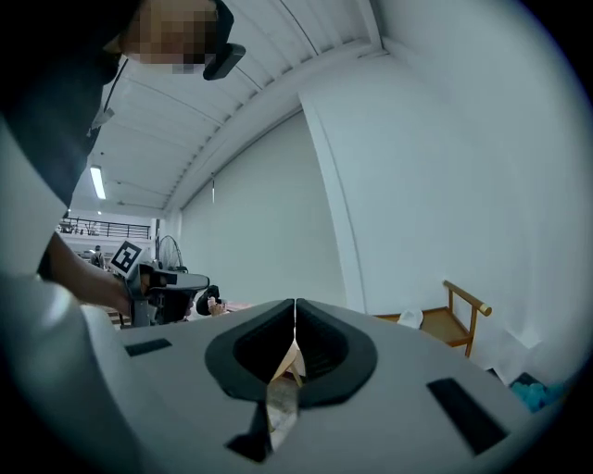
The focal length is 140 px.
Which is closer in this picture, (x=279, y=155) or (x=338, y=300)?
(x=338, y=300)

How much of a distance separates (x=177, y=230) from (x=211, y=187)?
155.9 centimetres

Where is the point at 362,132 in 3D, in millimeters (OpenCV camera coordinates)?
(405, -620, 710)

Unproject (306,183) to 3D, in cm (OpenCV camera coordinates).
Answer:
(7.2, -39.3, 107.3)

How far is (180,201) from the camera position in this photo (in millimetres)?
2340

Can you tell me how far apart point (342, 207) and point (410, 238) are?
387mm

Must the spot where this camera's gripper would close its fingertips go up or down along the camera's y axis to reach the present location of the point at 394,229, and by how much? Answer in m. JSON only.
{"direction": "up", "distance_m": 0.074}

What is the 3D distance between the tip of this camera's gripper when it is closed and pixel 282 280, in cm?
108.5

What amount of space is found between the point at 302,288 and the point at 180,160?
8.480 feet

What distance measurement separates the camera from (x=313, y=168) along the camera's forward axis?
1048mm

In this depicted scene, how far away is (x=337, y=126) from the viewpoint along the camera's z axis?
2.603ft

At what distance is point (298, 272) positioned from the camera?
3.485 ft

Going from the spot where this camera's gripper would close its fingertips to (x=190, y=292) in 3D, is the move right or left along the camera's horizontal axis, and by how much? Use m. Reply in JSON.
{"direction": "left", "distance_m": 0.213}

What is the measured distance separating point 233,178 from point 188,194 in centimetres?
139.4

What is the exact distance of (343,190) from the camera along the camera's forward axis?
76.4cm

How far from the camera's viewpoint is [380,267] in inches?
25.29

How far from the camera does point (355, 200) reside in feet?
2.386

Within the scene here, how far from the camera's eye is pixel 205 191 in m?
1.960

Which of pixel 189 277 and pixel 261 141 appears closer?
pixel 189 277

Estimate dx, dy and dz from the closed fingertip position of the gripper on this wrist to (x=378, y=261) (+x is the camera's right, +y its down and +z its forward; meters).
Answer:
(0.421, 0.091, 0.542)

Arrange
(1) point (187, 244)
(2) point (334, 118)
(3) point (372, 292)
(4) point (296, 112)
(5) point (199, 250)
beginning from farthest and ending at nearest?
(1) point (187, 244), (5) point (199, 250), (4) point (296, 112), (2) point (334, 118), (3) point (372, 292)

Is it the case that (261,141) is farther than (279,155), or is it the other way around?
(261,141)

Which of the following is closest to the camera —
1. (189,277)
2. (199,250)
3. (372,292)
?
(189,277)

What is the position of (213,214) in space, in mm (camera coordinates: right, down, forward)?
(-1147, -261, 1754)

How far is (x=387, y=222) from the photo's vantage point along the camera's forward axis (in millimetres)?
636

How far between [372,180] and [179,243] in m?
3.425

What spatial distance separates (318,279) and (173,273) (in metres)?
0.896
